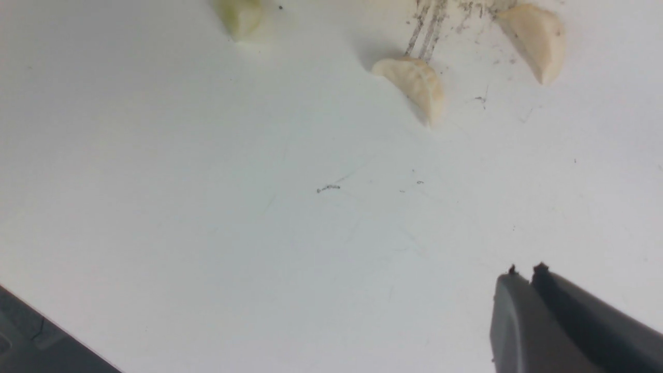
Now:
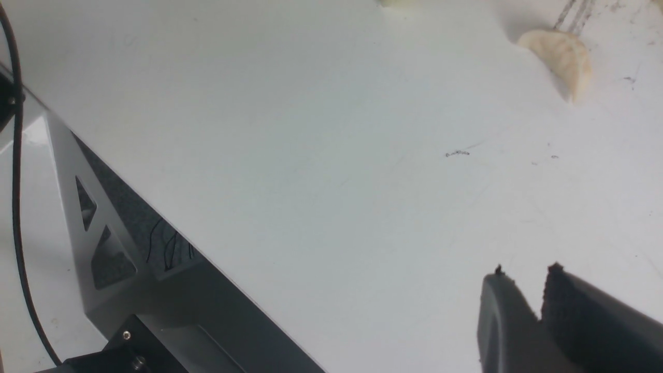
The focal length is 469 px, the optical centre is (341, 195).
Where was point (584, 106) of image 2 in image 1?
[442, 129]
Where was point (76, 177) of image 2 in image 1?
out of view
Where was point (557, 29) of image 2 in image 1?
[408, 55]
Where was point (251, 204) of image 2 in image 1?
[114, 267]
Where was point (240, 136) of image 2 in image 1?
[92, 193]
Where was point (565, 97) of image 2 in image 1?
[423, 122]
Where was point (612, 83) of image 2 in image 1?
[465, 104]
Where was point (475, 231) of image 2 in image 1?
[353, 267]
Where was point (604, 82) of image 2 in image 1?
[457, 104]
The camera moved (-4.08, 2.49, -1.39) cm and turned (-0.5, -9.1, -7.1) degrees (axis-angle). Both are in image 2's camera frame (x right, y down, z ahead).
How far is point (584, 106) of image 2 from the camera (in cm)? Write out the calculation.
Match in image 1: (442, 129)
Lens distortion: small
With the camera's turn undone = (442, 129) rotated by (0.5, 9.1, 7.1) degrees = (532, 140)
Shift in x = 532 - 584 = -52 px
Pixels from centre = 532 - 341 = 191 px
Depth = (focal length * move right - pixels from centre * move ahead) / shift = (469 * (-4.08) - 191 * (-1.39)) / (-52) = (-1913.52 - (-265.49)) / (-52) = -1648.03 / (-52) = 31.7 cm
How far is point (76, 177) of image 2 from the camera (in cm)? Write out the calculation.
Match in image 1: out of view, so can't triangulate
Estimated depth ≈ 50.9 cm
